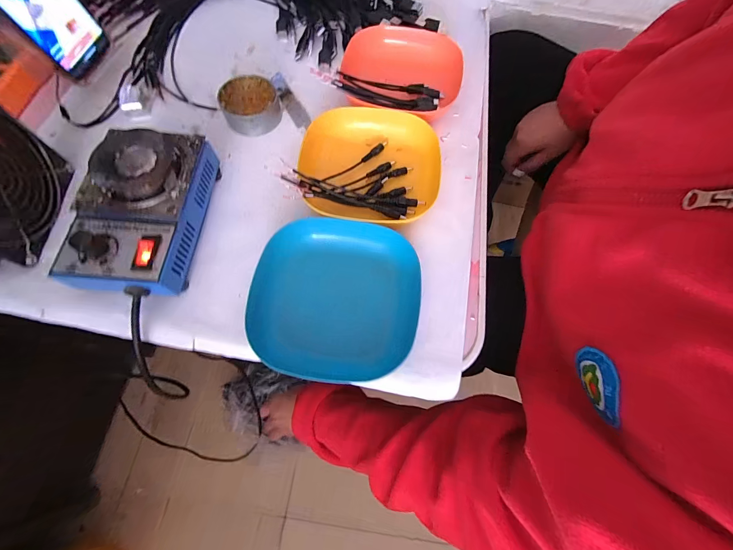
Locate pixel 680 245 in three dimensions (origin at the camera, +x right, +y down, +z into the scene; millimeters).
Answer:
(174, -17, 172)

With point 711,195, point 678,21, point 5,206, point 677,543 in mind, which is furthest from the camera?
point 678,21

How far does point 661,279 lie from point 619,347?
47mm

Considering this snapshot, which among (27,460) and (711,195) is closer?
(711,195)

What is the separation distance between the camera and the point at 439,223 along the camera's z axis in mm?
311

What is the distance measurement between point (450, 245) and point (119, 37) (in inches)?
19.38

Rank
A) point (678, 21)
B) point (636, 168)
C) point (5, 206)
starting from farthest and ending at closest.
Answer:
point (678, 21) > point (5, 206) > point (636, 168)

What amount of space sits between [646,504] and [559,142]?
1.375 feet

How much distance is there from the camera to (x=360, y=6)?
0.41 m

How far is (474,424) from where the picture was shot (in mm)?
321

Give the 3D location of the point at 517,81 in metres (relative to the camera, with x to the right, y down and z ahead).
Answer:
(0.277, -0.356, 0.569)

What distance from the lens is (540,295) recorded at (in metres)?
0.28

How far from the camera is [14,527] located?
0.49 metres

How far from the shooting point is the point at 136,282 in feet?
0.82

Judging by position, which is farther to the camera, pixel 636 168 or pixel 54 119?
pixel 54 119

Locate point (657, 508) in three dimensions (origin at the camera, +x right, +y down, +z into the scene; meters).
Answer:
(0.142, 0.114, 0.151)

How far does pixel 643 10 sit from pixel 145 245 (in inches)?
42.93

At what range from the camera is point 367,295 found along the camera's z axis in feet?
0.90

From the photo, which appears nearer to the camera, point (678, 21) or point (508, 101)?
point (678, 21)

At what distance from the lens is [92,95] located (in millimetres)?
352

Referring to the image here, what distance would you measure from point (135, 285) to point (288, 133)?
0.23 metres

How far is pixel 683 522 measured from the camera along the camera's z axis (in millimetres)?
143

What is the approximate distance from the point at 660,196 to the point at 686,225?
0.03 metres
